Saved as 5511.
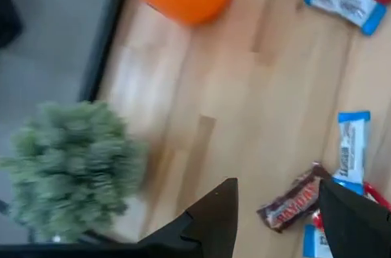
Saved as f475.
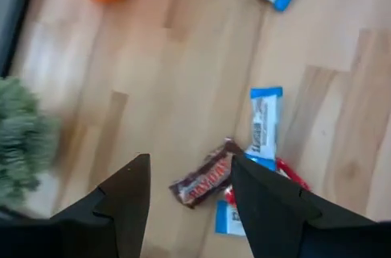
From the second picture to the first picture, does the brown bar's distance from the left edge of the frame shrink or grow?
Grow
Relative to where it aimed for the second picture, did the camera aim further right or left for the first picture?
Left
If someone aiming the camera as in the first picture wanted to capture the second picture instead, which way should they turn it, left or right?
Right
